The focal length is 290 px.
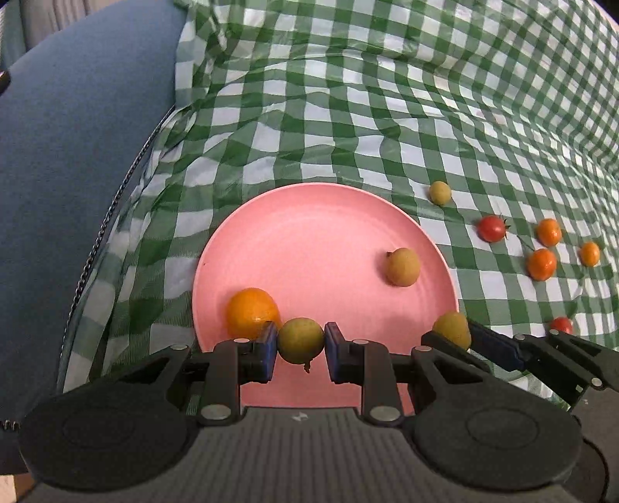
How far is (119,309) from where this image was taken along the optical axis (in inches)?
7.17

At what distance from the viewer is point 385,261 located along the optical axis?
0.789 ft

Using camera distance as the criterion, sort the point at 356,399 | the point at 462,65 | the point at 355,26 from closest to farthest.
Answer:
the point at 356,399 → the point at 355,26 → the point at 462,65

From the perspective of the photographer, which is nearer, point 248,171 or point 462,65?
point 248,171

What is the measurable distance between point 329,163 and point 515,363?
0.255 m

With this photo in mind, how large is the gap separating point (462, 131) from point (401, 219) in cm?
26.0

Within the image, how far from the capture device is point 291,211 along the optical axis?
24.4 cm

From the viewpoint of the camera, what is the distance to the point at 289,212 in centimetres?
24.4

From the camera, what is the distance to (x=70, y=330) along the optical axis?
0.145 metres

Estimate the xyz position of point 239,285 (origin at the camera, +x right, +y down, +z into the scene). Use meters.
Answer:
(-0.046, 0.019, 0.210)

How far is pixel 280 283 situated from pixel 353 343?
0.392ft

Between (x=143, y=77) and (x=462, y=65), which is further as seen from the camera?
(x=462, y=65)

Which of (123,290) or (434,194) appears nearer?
(123,290)

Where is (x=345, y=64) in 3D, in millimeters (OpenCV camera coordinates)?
(70, -315, 387)

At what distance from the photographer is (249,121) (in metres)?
0.307

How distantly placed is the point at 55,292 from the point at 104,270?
0.052 metres

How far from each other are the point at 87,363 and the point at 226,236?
0.466 ft

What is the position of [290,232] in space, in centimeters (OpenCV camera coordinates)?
(-0.9, -2.2, 23.9)

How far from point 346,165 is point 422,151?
0.401ft

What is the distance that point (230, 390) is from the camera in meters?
0.069

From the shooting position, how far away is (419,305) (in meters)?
0.224

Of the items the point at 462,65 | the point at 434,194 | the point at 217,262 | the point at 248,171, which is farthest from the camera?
the point at 462,65

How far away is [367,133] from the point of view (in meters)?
0.333
